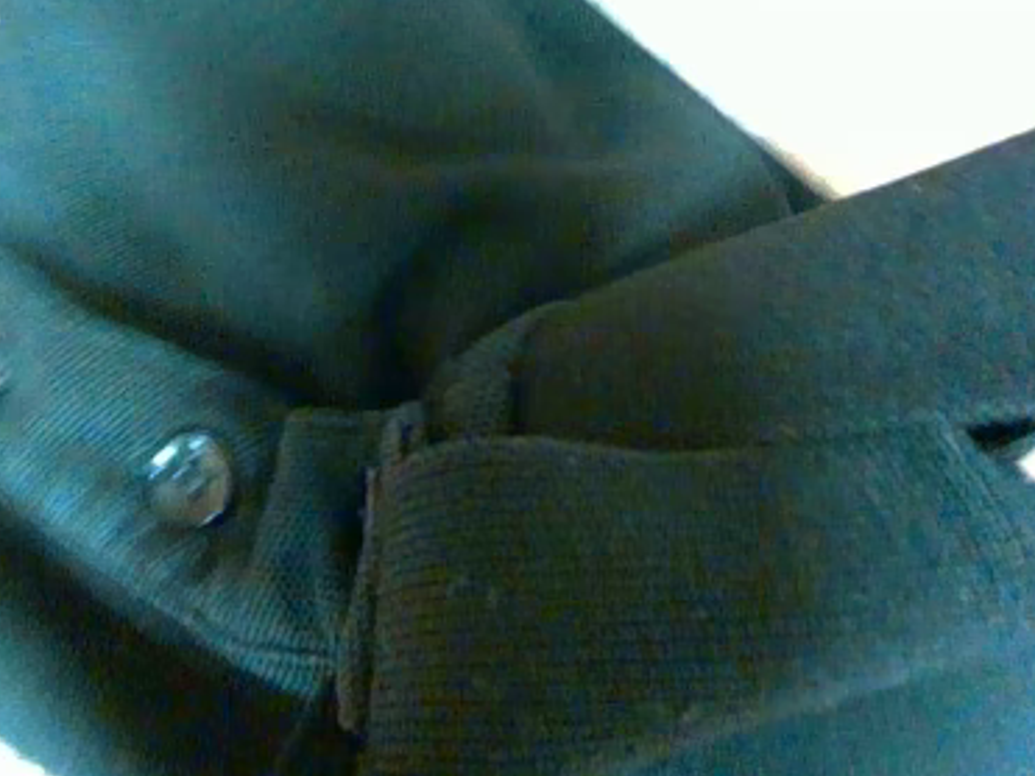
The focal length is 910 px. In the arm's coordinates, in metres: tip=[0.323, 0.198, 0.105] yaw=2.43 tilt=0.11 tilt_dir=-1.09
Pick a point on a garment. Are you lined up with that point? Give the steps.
Garment: at (492, 286)
Spot straight below the gripper: (448, 352)
Gap right in the image ≈ 0.008 m
Gap up in the image ≈ 0.024 m
Image right, in the arm's axes = (cos(yaw), sin(yaw)) = (cos(2.43), sin(2.43)) = (-0.757, 0.653)
Image up, in the arm's axes = (-sin(yaw), cos(yaw)) = (-0.653, -0.757)
Move = gap right · image right + gap up · image up = 0.008 · (-0.757, 0.653) + 0.024 · (-0.653, -0.757) = (-0.022, -0.013) m
Target = tip + move = (0.323, 0.198) + (-0.022, -0.013) = (0.301, 0.185) m
Length of the move = √((-0.022)² + (-0.013)²) = 0.026 m
Lined up (within 0.02 m)? 0.026 ≥ 0.02, so no
